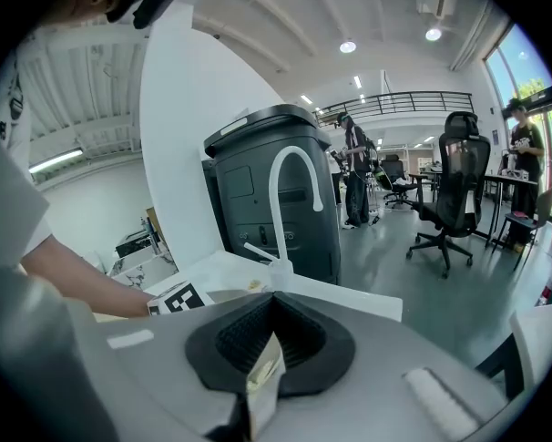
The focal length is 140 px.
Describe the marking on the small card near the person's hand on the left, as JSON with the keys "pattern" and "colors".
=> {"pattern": "blocky square marker, like a fiducial tag", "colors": ["black", "white"]}
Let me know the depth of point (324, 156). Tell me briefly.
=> Close to 52.0 cm.
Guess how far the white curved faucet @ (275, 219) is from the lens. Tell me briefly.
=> Maybe 24.6 cm.
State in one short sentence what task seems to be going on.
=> Someone seems to be using a hand-held gripper near a white surface with a curved tube, though the exact task isn't clear.
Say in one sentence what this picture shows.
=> A wide-angle view from a gripper shows a white curved tube on a white surface in front of a large dark bin, with an arm at the left and people and office chairs in a bright, open workspace behind.
